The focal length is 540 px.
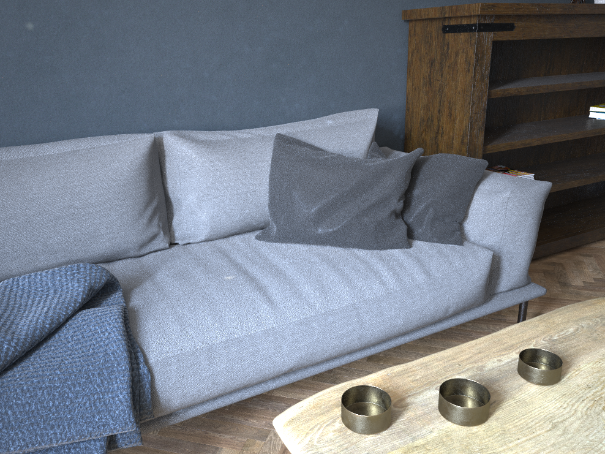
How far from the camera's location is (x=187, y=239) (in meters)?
1.83

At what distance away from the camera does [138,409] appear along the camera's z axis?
118cm

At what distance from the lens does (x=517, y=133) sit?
259cm

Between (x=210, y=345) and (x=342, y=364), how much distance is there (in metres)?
0.40

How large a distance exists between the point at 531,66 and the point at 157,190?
208cm

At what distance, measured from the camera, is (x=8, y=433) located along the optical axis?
3.47ft

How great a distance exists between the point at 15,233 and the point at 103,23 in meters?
0.79

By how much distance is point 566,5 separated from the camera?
7.29 feet

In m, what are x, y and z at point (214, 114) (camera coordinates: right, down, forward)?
(-0.34, -0.44, 2.12)

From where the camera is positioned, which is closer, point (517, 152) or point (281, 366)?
point (281, 366)

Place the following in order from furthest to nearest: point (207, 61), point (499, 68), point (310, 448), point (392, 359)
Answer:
point (499, 68)
point (207, 61)
point (392, 359)
point (310, 448)

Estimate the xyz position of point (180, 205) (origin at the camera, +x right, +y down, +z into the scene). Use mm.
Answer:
(-415, -73, 1844)

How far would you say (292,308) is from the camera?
1.46 meters

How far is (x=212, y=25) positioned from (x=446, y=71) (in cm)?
97

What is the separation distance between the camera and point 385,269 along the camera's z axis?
1642 millimetres

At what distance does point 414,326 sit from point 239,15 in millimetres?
1315

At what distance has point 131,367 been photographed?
1.22m

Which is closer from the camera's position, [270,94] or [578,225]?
[270,94]

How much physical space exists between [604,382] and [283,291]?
2.78 feet

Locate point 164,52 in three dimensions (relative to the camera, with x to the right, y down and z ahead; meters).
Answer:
(-0.50, -0.63, 1.96)

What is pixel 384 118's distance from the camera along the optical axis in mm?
2514

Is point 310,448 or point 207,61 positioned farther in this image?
point 207,61

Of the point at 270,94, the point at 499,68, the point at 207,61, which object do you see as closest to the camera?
the point at 207,61
